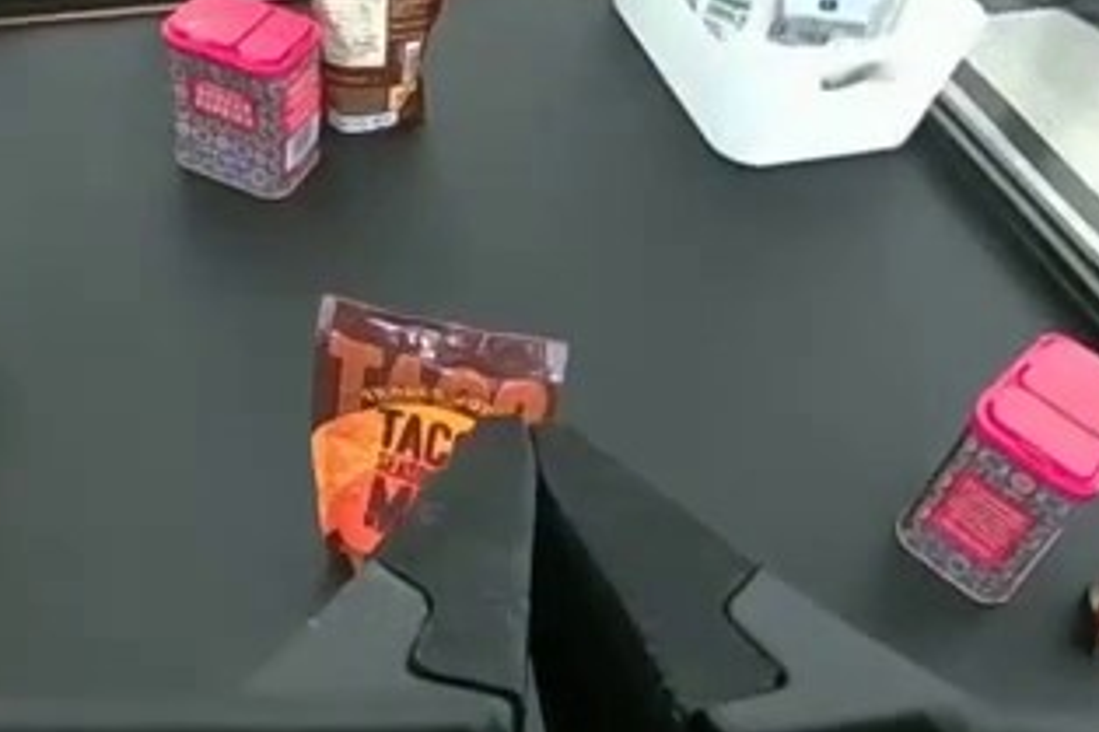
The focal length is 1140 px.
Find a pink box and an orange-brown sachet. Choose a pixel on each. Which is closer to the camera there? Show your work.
Pink box: pixel (246, 43), depth ≈ 51.8 cm
Orange-brown sachet: pixel (414, 376), depth ≈ 36.1 cm
Comparison: 36.1 < 51.8
Answer: orange-brown sachet
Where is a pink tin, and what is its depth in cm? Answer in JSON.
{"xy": [1062, 429], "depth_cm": 39.2}
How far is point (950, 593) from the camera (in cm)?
43.7
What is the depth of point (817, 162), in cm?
62.0
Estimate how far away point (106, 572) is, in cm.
41.6
